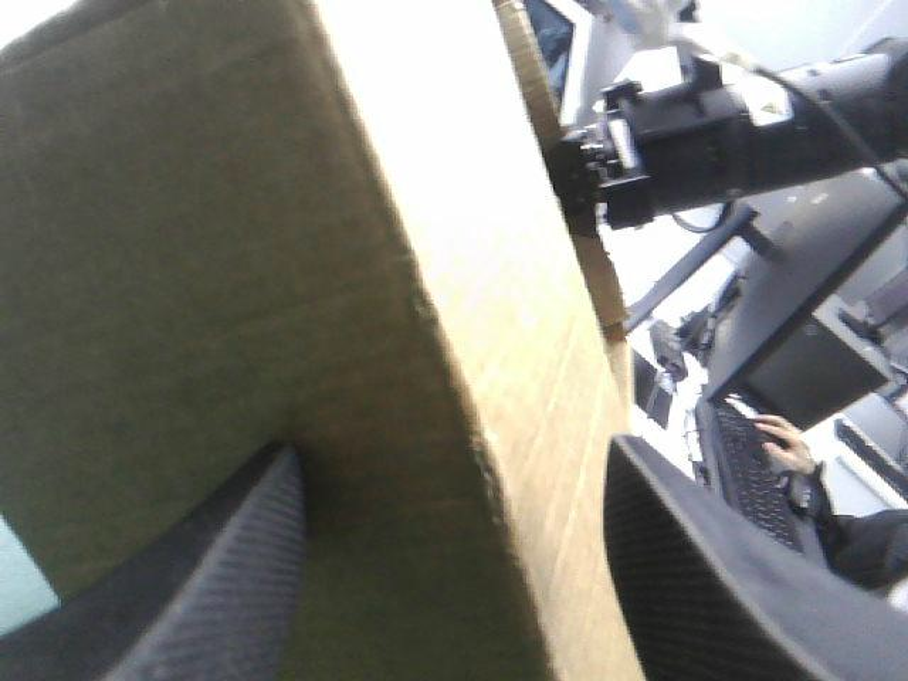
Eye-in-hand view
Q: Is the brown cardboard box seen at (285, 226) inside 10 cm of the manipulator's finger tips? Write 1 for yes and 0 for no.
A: 1
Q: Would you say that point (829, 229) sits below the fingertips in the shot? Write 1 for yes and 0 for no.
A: 0
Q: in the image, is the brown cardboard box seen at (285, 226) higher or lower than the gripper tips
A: higher
